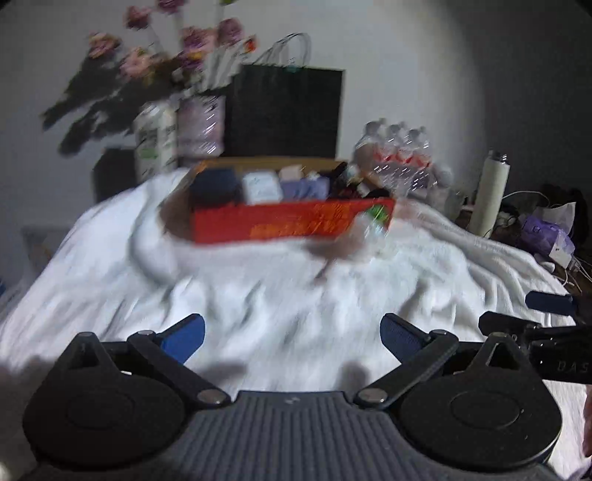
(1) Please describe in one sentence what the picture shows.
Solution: A black gripper with blue-tipped fingers faces a surface draped in rumpled white cloth, on which stand a red box filled with assorted items, a black bag with handles, a vase of flowers and a group of clear plastic bottles.
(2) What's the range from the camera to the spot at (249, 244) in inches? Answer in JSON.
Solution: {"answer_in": 16.1}
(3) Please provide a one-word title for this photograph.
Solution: Clutter
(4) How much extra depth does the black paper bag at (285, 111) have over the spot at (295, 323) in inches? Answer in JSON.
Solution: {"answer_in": 12.4}
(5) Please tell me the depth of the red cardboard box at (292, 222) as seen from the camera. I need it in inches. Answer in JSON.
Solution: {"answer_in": 16.1}
